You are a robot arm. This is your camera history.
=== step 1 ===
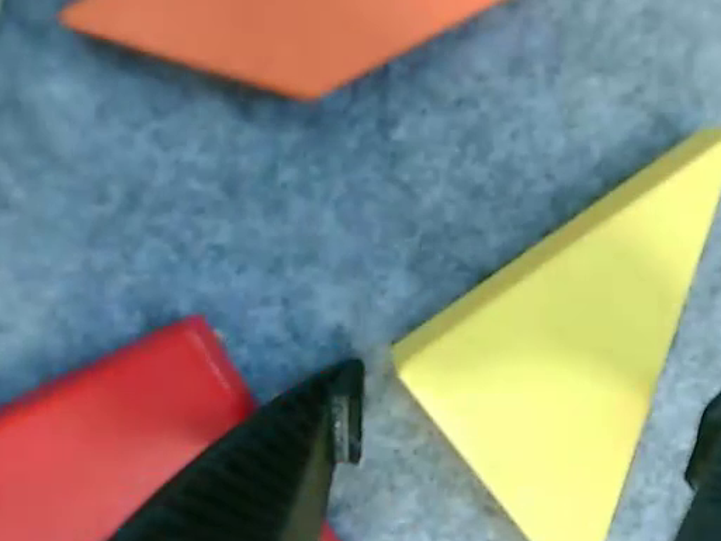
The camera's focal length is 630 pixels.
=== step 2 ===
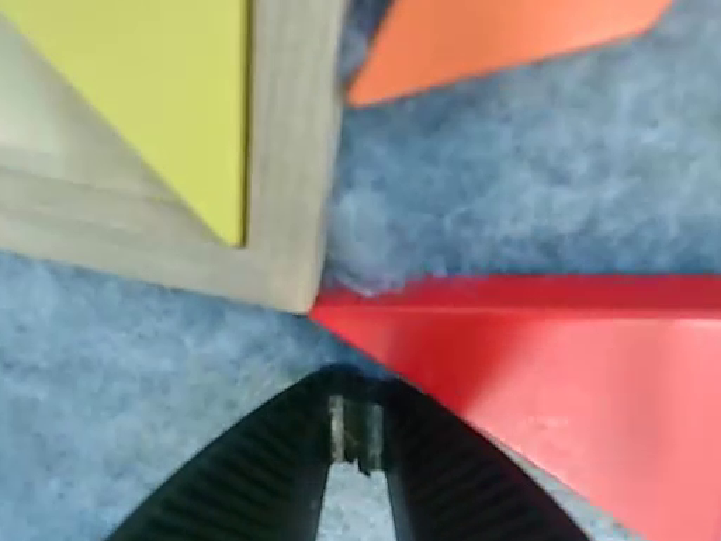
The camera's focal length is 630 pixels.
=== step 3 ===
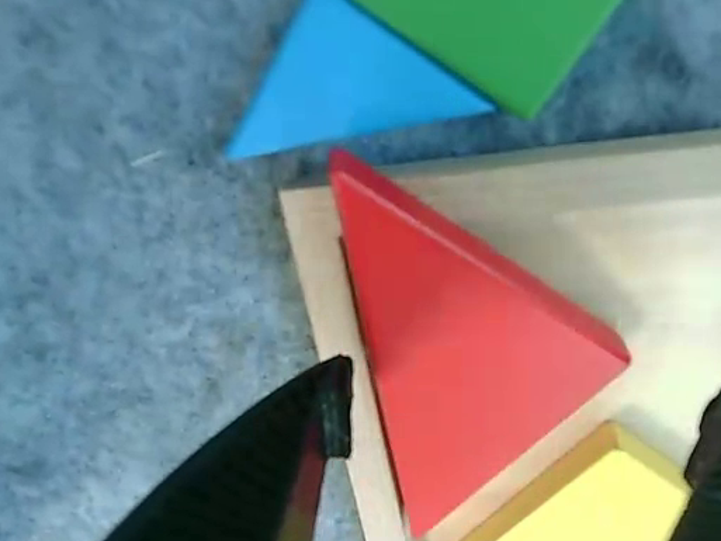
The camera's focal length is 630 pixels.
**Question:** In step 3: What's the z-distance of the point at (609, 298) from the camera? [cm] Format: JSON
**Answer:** {"result_cm": 12.0}

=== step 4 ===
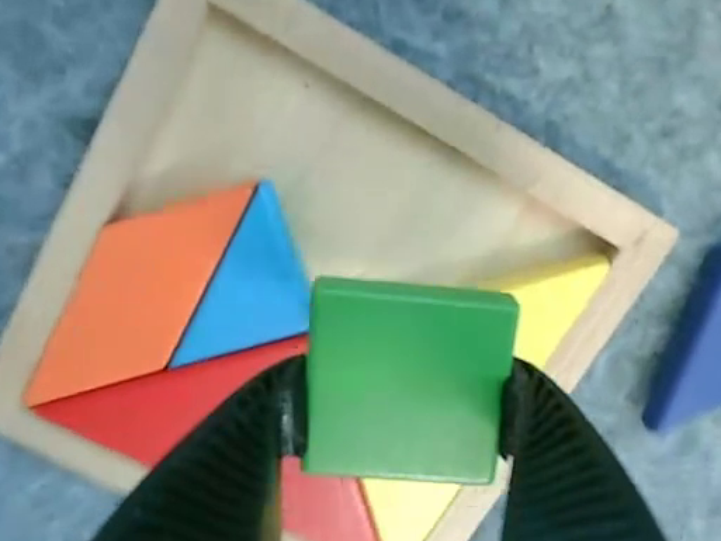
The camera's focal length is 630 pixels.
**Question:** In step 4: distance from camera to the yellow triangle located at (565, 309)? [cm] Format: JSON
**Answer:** {"result_cm": 14.5}

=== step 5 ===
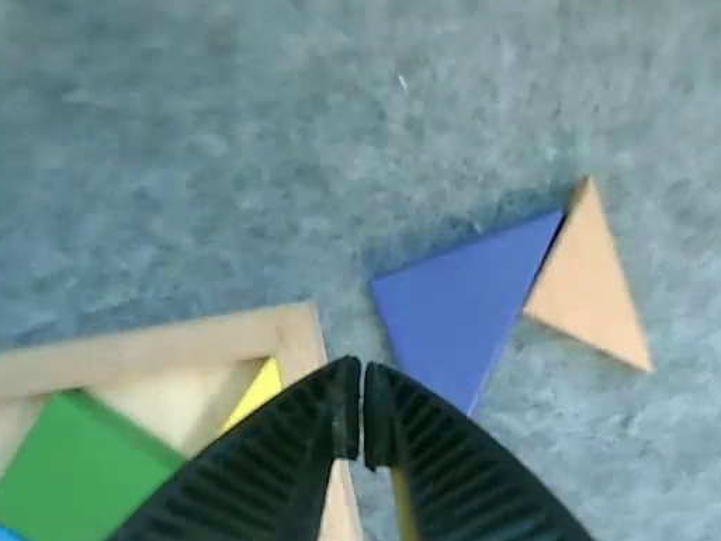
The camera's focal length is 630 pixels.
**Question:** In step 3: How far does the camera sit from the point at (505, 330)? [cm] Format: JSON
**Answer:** {"result_cm": 11.5}

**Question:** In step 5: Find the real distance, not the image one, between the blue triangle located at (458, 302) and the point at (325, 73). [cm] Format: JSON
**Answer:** {"result_cm": 6.3}

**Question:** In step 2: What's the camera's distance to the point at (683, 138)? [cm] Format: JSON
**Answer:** {"result_cm": 8.2}

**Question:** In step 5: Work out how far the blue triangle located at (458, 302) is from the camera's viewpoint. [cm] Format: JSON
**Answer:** {"result_cm": 14.3}

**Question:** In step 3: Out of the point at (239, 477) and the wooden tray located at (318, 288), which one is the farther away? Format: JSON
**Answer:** {"result": "wooden tray located at (318, 288)"}

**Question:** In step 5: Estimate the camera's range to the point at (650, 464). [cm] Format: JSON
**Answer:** {"result_cm": 15.3}

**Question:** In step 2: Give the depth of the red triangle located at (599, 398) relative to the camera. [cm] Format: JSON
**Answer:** {"result_cm": 9.6}

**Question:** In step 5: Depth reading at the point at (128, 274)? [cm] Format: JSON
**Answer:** {"result_cm": 16.1}

